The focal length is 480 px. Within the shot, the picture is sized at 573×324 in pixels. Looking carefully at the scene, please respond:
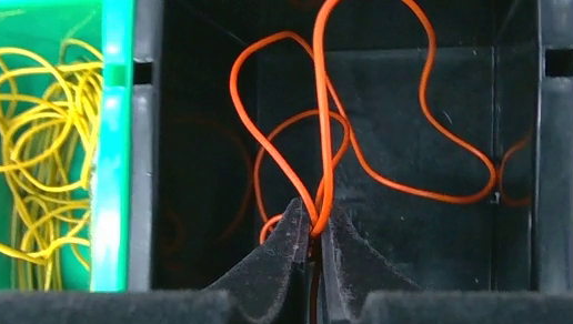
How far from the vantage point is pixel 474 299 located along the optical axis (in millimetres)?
34

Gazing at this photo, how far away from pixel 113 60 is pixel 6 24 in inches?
2.29

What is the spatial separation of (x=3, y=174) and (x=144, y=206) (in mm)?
127

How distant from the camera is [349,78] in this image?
0.201 m

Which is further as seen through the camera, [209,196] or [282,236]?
[209,196]

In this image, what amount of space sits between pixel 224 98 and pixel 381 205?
7.6 cm

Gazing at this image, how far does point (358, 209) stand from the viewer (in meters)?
0.199

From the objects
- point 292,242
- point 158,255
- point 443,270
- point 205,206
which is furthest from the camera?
point 443,270

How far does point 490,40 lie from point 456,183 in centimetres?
5.6

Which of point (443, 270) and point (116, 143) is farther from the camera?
point (443, 270)

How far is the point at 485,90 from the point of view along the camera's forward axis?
18.5 centimetres

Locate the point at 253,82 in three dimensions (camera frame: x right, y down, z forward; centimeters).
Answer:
(-1.4, -3.4, 20.9)

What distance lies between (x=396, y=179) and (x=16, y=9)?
14.8cm

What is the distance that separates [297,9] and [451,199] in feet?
0.309

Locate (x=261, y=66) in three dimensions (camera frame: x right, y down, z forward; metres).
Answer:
(-0.011, -0.042, 0.212)

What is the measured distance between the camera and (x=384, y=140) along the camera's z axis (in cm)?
19.6

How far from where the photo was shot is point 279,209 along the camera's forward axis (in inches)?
8.03

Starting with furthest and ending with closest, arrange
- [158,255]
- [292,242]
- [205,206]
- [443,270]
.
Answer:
[443,270]
[205,206]
[158,255]
[292,242]

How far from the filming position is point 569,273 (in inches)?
4.23

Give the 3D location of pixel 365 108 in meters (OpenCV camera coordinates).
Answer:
(0.033, -0.022, 0.199)

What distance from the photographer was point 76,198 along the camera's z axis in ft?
0.758

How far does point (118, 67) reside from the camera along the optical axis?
0.145 meters

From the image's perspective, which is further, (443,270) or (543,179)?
(443,270)
